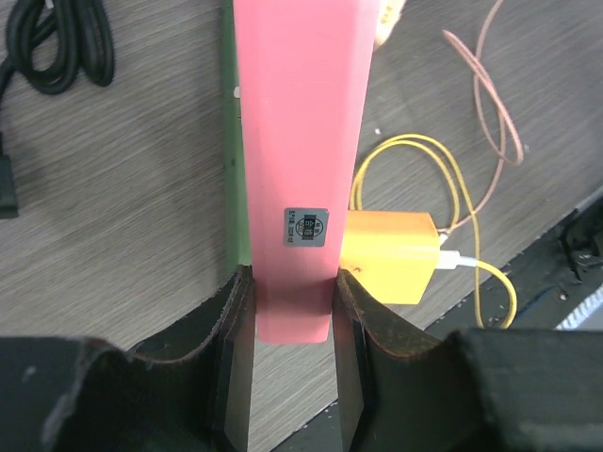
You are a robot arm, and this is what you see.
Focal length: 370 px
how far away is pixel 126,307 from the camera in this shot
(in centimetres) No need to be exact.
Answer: 26 cm.
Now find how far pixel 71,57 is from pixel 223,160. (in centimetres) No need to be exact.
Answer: 11 cm.
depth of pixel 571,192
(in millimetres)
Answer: 423 mm.
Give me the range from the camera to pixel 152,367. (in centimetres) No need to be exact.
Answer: 4 cm.
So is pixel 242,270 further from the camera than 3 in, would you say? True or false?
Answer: True.
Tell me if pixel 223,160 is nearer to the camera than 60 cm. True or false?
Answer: True.
